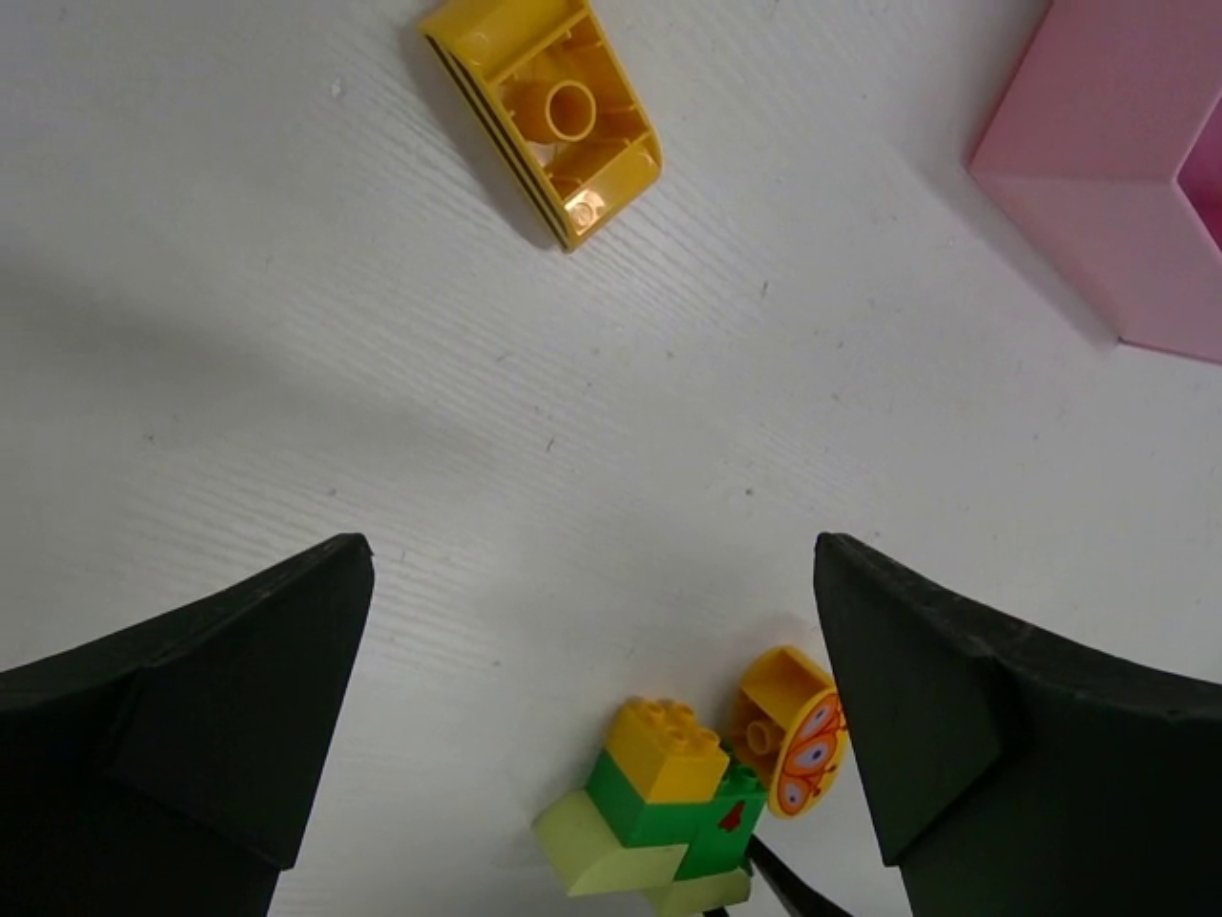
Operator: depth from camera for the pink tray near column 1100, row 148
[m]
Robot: 0.231m
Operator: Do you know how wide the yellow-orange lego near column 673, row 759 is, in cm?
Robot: 4.7cm
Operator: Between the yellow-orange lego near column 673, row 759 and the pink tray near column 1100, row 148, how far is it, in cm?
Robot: 24.1cm
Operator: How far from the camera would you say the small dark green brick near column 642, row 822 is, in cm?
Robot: 26.0cm
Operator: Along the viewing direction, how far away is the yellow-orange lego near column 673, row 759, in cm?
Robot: 25.6cm
